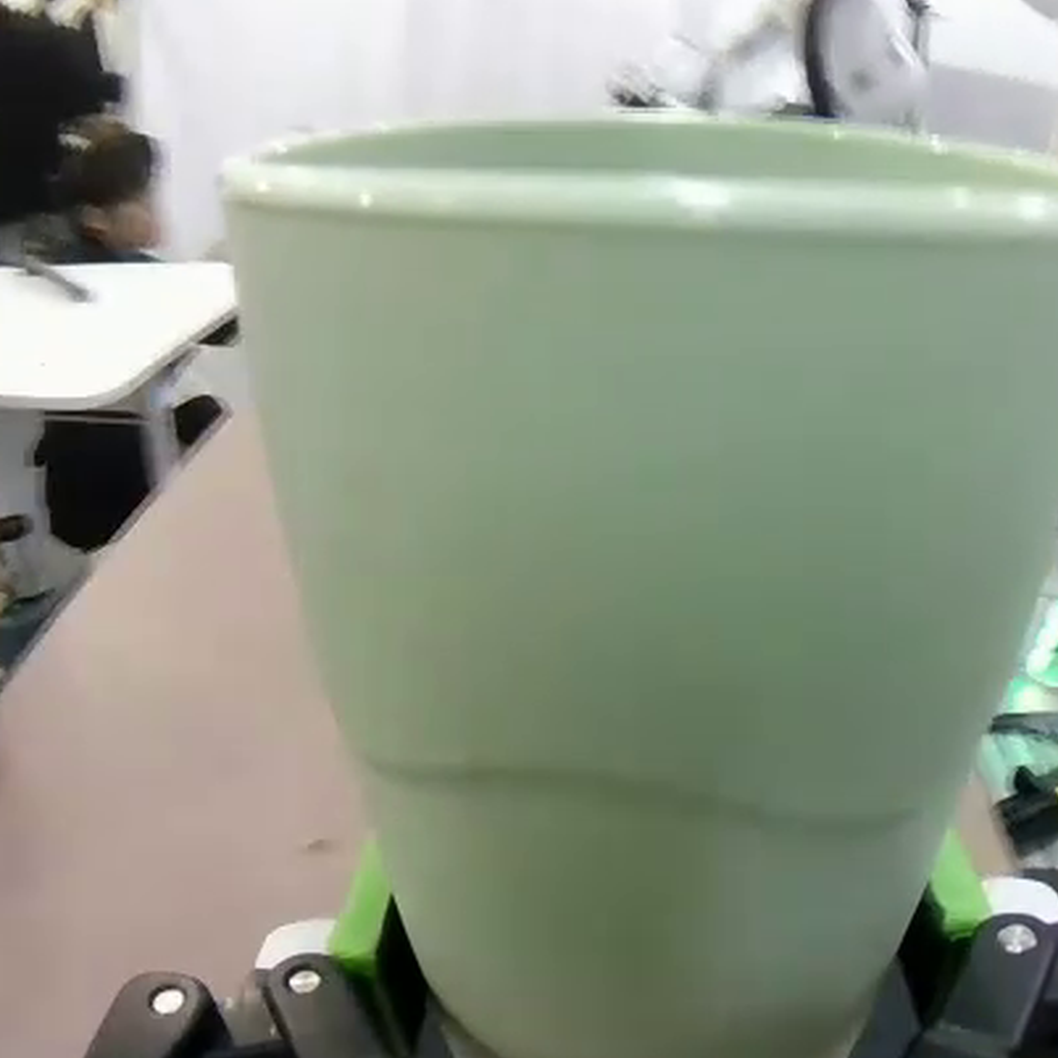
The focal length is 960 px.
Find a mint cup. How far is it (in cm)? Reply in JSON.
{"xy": [672, 425], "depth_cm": 5.4}
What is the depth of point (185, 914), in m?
0.376
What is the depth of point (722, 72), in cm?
198.5
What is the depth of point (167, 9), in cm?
209.9
